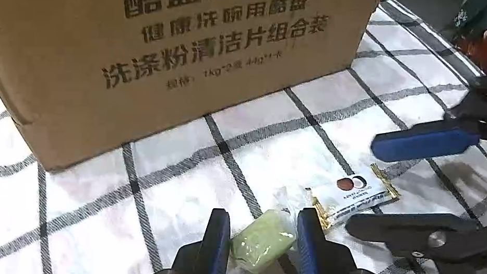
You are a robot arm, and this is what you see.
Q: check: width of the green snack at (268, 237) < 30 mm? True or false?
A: true
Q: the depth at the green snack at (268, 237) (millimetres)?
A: 116 mm
